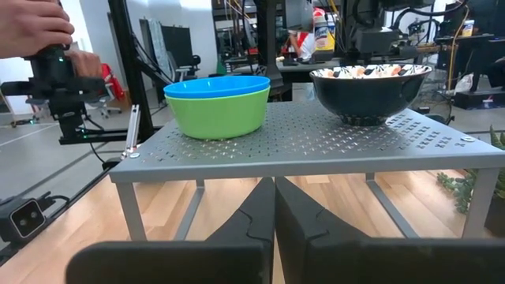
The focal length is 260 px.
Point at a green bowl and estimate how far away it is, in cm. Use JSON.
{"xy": [221, 114], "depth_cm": 24.5}
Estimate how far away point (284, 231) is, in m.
0.082
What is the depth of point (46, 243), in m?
0.367
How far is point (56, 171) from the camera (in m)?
2.358
